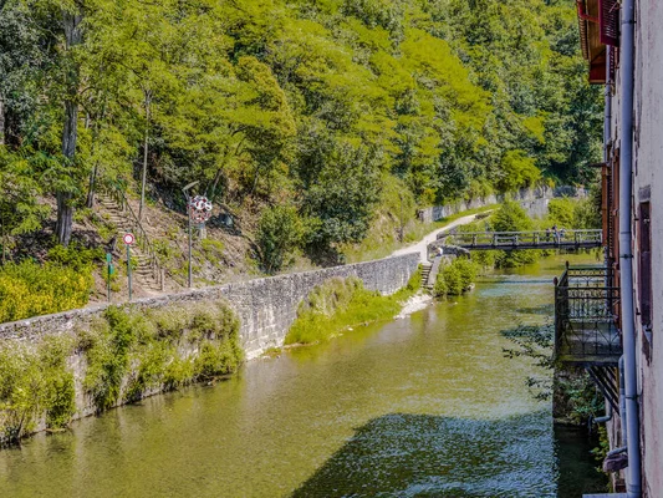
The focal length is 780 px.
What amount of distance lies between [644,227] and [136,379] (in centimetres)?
1617

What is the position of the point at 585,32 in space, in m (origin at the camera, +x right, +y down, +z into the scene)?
(4.68, -3.98, 14.45)

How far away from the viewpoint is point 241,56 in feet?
135

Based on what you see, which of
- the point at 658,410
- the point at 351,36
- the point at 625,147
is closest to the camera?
the point at 658,410

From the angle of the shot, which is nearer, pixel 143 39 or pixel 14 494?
pixel 14 494

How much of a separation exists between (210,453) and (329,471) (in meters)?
2.74

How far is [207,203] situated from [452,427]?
14405 mm

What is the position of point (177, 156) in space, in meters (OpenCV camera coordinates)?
(-7.26, -4.36, 36.70)

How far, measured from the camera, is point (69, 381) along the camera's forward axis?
1793cm

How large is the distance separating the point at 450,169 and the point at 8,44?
142ft

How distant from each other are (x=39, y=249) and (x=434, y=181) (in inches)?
1621

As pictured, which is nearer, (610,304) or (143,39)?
(610,304)

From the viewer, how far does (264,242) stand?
34792 mm

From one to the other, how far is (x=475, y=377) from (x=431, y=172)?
134ft

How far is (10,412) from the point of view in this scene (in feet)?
54.1

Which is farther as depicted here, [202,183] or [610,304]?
[202,183]

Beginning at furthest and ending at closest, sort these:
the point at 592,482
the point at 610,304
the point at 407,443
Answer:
the point at 407,443
the point at 592,482
the point at 610,304

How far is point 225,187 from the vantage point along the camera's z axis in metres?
39.2

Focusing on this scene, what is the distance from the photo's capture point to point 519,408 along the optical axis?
1960 cm

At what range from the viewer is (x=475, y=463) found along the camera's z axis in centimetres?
1588

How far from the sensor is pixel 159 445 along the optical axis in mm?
17176

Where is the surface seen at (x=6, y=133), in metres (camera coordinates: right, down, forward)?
(-11.94, -4.23, 28.65)

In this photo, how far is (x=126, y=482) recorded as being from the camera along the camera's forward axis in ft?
48.9
